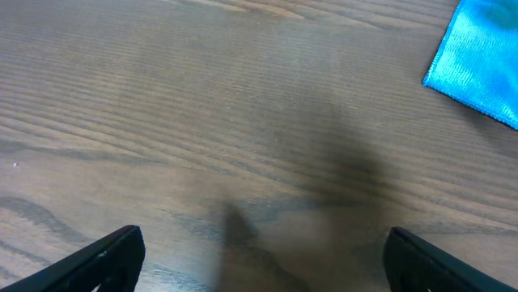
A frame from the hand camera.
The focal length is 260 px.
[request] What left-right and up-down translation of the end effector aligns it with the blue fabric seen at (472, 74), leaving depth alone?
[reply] 18.3 cm to the right / 3.0 cm up
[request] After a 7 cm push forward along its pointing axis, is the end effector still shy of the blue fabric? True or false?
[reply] true
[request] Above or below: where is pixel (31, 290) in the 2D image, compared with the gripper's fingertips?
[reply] below
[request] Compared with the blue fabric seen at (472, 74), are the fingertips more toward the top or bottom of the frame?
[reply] bottom
